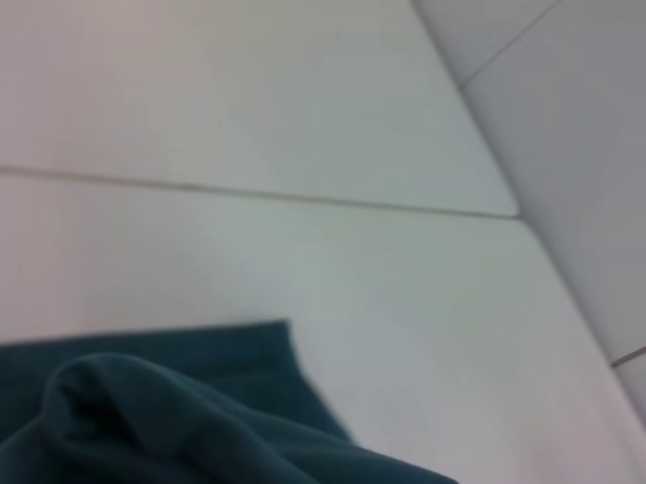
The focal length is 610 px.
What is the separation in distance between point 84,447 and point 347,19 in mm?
560

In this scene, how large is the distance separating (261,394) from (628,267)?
19.39 inches

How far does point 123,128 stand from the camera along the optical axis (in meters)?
0.378

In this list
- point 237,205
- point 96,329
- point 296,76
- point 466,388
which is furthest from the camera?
point 296,76

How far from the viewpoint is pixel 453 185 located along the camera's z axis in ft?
2.121

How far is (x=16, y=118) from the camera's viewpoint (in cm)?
33.1

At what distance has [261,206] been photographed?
1.394 ft

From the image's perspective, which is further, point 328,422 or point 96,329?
point 328,422

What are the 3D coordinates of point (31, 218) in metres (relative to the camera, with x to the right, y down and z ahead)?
(-0.140, -0.014, 0.306)

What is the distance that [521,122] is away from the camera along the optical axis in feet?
2.443

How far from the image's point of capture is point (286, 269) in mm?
407

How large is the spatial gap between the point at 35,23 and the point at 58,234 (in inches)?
5.88

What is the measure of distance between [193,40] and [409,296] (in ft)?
0.849

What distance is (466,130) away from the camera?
29.61 inches

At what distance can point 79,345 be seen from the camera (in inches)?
11.30

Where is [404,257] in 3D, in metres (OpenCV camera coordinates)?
(0.073, 0.010, 0.511)

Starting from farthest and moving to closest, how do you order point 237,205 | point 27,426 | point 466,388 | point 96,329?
point 466,388 > point 237,205 > point 96,329 > point 27,426

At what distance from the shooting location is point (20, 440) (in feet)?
0.810

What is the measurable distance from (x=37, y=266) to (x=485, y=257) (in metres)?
0.432

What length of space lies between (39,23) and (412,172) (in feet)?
1.146

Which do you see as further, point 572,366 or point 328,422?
point 572,366

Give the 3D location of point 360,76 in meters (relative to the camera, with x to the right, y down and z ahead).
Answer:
(0.046, -0.175, 0.635)

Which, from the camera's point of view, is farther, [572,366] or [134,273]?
[572,366]
